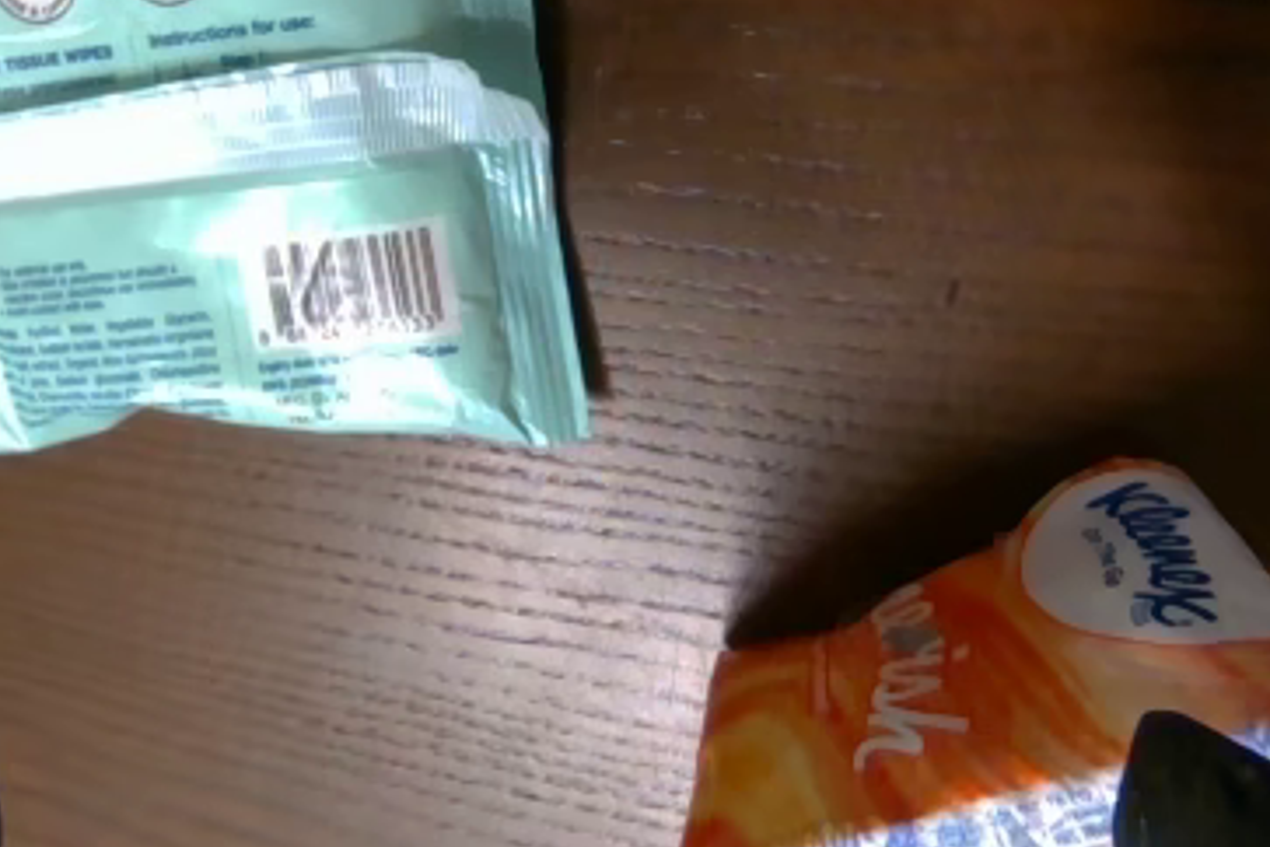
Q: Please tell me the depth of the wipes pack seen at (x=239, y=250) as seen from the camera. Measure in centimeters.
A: 15
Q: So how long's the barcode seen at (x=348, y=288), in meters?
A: 0.03
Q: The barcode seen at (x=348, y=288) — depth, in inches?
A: 6
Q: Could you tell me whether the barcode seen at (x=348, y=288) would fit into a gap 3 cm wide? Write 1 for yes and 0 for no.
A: 1
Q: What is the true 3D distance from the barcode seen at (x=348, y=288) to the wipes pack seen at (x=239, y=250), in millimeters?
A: 16
